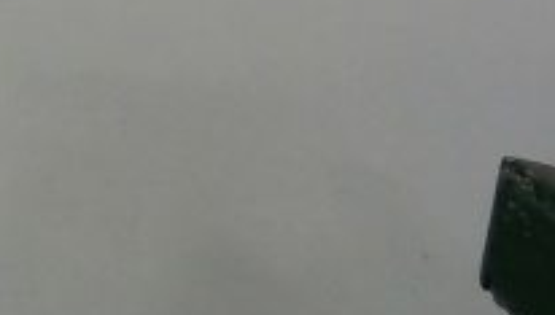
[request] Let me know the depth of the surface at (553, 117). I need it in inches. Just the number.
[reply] 7.4
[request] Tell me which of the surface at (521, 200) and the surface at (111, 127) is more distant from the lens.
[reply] surface at (111, 127)
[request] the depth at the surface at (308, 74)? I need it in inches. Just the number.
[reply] 7.4
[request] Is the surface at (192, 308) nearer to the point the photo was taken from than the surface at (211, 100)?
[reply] Yes
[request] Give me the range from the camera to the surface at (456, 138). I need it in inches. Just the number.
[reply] 7.1
